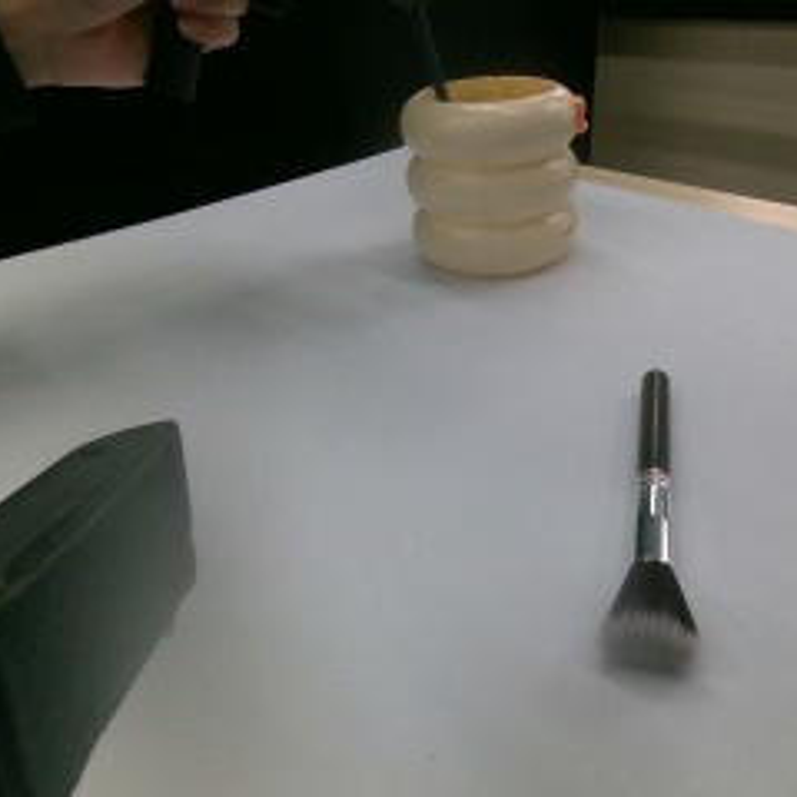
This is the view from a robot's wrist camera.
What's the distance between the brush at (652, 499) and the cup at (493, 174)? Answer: Around 223 millimeters
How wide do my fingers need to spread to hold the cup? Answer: Around 98 millimeters
